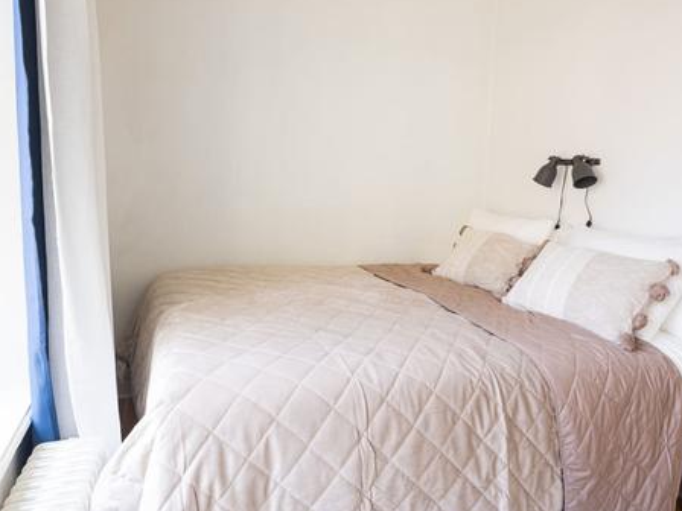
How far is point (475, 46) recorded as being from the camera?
3.20 m

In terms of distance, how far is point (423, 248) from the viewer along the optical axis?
331cm

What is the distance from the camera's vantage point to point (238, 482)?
125 centimetres

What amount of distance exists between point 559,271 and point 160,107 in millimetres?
2069

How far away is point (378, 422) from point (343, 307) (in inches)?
29.3

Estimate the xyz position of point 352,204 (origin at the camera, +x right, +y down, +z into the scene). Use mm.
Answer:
(70, -306, 3091)

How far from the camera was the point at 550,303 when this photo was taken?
206 cm

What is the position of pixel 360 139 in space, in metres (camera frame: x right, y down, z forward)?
(0.11, -0.69, 3.06)

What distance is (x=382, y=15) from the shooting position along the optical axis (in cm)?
300

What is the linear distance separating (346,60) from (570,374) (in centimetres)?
214

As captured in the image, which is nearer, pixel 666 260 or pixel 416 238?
pixel 666 260

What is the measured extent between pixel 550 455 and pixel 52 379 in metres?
1.48

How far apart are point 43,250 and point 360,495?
3.57ft

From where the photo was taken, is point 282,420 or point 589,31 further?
point 589,31

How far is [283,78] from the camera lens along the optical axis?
2846 millimetres

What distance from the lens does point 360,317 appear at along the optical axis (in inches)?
76.3

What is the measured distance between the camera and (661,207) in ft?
7.05

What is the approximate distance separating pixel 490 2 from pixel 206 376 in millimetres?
2933

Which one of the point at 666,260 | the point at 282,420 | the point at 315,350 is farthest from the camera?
the point at 666,260

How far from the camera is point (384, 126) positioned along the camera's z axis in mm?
3098

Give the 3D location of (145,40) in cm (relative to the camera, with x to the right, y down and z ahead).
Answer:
(-98, -108, 259)

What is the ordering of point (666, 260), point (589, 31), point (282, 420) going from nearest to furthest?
point (282, 420), point (666, 260), point (589, 31)

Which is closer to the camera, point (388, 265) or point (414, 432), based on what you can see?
point (414, 432)
